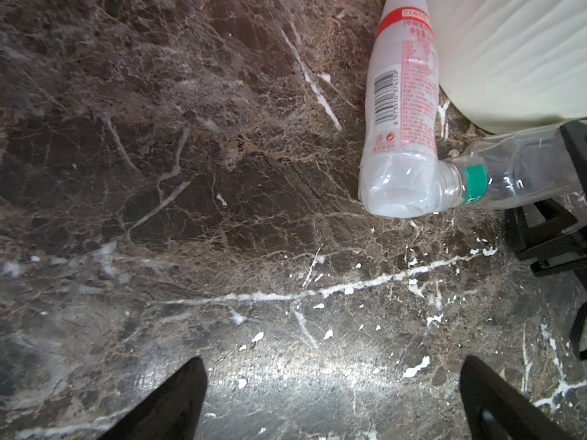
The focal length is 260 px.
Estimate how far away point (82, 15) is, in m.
0.16
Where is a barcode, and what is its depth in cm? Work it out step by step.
Position in the image: (385, 82)
Opposite edges: (386, 72), (386, 121)
Apparent size = 121 - 72 = 49 px
True size ≈ 3.5 cm
Distance = focal length * true size / apparent size = 260 * 3.5 / 49 = 18.6 cm
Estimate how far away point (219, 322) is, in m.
0.18
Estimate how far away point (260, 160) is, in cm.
19.3
